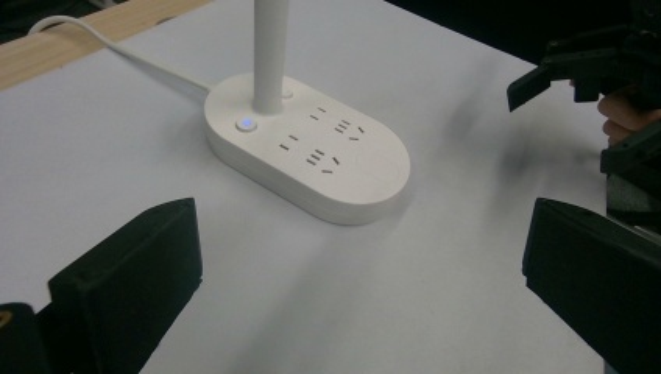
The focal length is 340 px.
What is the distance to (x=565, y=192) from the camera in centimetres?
32.8

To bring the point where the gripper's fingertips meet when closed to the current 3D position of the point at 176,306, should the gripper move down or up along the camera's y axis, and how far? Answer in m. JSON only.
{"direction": "down", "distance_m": 0.019}

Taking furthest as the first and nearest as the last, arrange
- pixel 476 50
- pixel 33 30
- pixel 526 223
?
pixel 476 50, pixel 33 30, pixel 526 223

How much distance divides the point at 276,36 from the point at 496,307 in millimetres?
244

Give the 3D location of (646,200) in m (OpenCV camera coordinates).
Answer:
(0.318, 0.013, 0.339)

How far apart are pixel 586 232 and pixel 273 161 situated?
0.668 ft

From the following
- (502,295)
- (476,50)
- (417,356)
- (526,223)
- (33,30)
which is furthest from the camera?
(476,50)

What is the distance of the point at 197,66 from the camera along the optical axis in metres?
0.347

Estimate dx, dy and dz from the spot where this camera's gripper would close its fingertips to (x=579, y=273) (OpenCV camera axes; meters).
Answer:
(0.044, 0.011, -0.041)

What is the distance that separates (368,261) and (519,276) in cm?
12.1

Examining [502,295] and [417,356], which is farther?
[502,295]

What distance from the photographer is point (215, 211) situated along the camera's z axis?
25.0 centimetres

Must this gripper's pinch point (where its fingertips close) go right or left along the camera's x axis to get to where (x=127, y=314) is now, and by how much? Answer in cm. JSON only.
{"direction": "left", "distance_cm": 4.6}

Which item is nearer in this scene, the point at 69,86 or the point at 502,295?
the point at 502,295

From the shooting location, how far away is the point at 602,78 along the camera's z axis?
28.1 cm

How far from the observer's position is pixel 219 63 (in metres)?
0.357

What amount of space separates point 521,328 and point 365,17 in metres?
0.417

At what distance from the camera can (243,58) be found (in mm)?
369

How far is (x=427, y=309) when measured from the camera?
0.765ft

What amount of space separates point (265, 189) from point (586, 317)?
0.226 m

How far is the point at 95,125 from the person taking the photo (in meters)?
0.280

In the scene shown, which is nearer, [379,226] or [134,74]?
[379,226]

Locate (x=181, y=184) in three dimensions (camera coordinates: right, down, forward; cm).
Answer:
(-11.4, -0.2, 25.9)

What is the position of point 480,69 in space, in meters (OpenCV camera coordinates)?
(0.197, -0.155, 0.441)

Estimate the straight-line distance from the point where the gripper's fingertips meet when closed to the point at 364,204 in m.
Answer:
0.126

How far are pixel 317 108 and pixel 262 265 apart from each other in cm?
14.0

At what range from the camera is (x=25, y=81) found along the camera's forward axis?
296 mm
